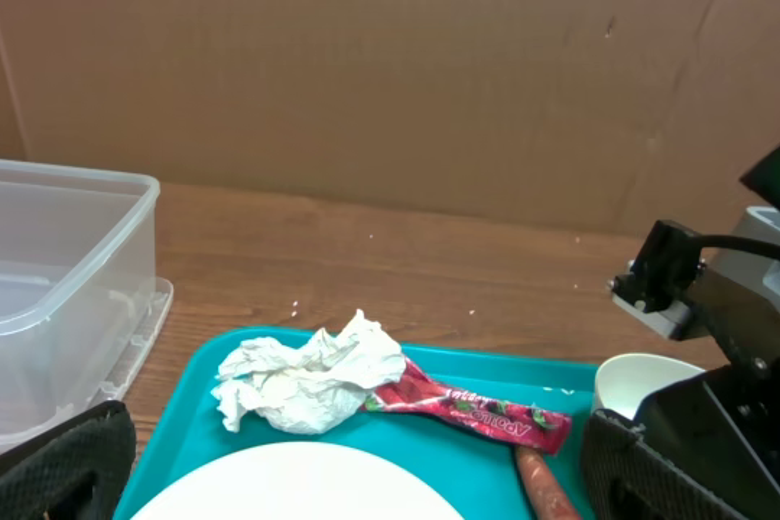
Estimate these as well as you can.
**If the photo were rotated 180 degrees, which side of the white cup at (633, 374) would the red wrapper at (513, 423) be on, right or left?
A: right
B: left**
A

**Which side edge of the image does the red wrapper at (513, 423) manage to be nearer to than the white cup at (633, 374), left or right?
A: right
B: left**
B

